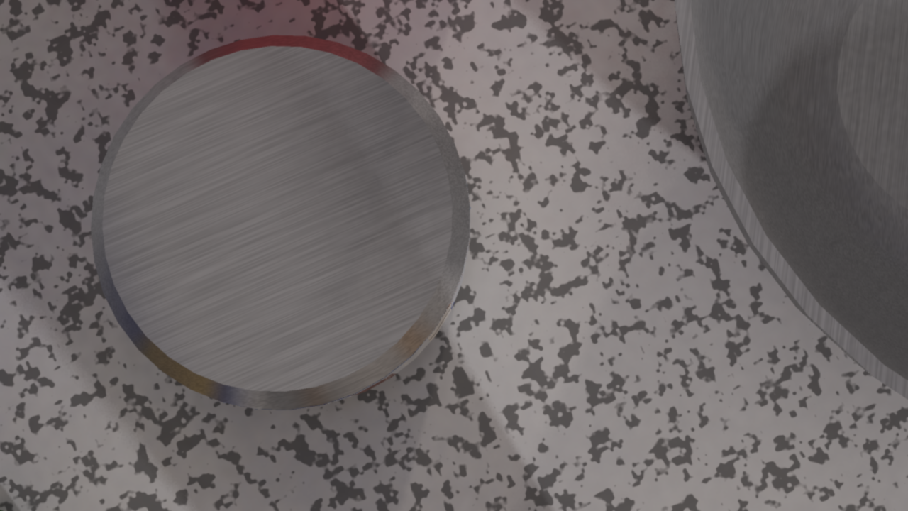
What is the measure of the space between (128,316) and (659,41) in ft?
0.49

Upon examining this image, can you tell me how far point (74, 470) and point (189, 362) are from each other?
0.189 feet

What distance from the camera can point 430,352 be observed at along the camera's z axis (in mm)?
242

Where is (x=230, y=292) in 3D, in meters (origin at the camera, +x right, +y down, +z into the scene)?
(-0.049, 0.008, 0.209)

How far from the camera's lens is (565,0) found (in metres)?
0.25

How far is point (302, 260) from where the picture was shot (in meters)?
0.21

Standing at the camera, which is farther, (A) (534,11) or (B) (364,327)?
(A) (534,11)

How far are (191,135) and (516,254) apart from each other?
8.5 centimetres

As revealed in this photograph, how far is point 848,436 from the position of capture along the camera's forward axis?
240 mm

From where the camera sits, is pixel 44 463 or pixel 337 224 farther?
pixel 44 463

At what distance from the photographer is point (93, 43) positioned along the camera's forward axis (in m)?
0.25

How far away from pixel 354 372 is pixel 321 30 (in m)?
0.10

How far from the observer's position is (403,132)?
0.21m

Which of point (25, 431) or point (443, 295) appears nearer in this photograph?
point (443, 295)

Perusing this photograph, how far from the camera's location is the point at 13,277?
0.24 metres

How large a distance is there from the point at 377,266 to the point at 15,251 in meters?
0.10

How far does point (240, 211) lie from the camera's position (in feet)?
0.69

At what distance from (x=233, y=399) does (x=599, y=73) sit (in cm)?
12.4

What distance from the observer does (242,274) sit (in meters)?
0.21

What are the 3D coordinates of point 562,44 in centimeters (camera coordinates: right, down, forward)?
(2.9, -5.5, 25.2)

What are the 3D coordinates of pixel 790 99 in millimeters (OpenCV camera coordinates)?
(85, -40, 242)
